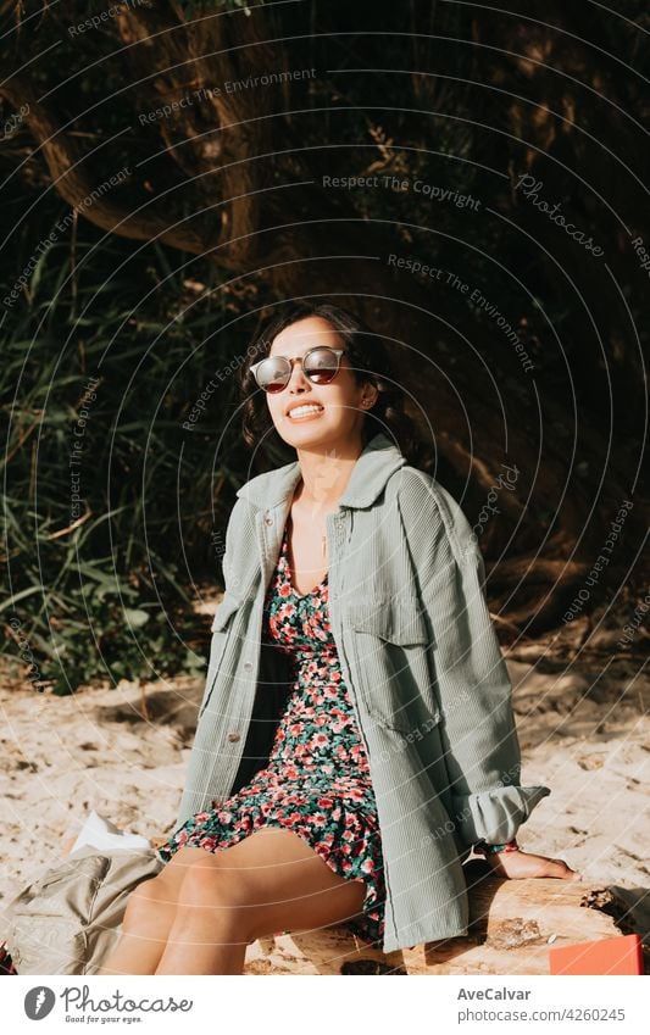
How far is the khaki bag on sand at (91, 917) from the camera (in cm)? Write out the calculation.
Edge pixels: (15, 972), (155, 853)
True span ≈ 39.6 cm
Span in pixels = √((155 − 15)² + (972 − 853)²) = 184 px
Focal length ≈ 1240 px
Depth = focal length × true span ÷ span in pixels = 1240 × 39.6 ÷ 184 = 266.9 cm
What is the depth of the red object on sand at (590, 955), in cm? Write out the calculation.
Edge pixels: (548, 955), (642, 955)
True span ≈ 17.9 cm
Span in pixels = 642 − 548 = 94 px
Depth = focal length × true span ÷ span in pixels = 1240 × 17.9 ÷ 94 = 236.1 cm
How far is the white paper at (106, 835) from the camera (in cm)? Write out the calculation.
Edge pixels: (70, 850), (151, 847)
True span ≈ 19.4 cm
Span in pixels = √((151 − 70)² + (850 − 847)²) = 81 px
Depth = focal length × true span ÷ span in pixels = 1240 × 19.4 ÷ 81 = 297.0 cm
